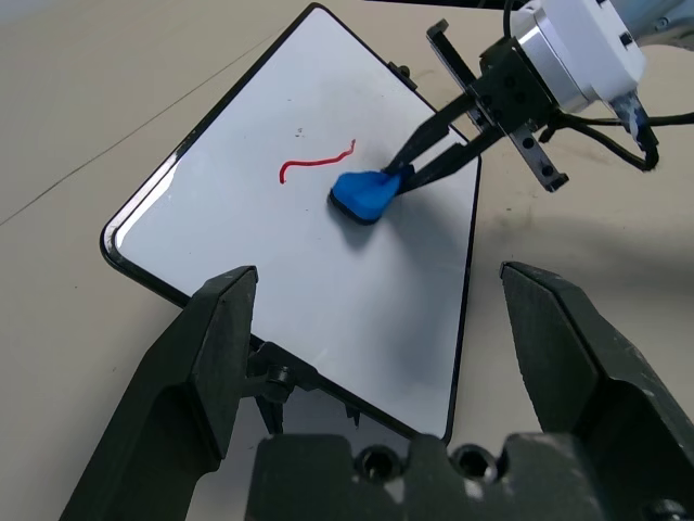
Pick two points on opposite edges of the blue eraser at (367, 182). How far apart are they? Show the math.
Actual size ≈ 1.3 cm
Opposite edges: (354, 173), (392, 200)
Size in the image = √((392 - 354)² + (200 - 173)²) = 47 px
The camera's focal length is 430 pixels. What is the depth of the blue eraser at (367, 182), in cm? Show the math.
Depth = focal length · actual size / size in the image = 430 · 1.3 / 47 = 11.9 cm
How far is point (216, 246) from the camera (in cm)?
9.1
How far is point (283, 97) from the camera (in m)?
0.121
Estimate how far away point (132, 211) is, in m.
0.081
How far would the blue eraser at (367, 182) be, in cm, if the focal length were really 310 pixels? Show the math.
Depth = focal length · actual size / size in the image = 310 · 1.3 / 47 = 8.6 cm
